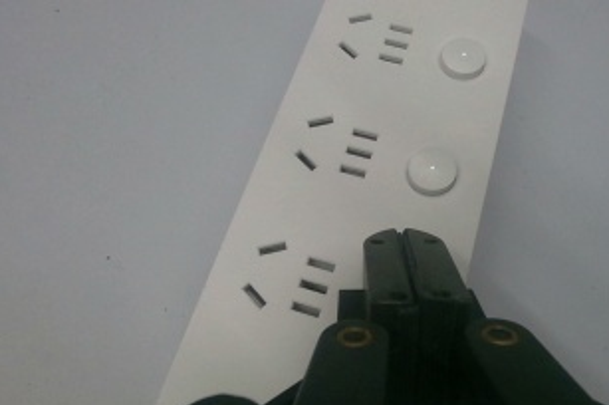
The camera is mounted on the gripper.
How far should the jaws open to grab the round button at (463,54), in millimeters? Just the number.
12
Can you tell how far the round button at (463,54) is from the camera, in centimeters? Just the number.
12.0
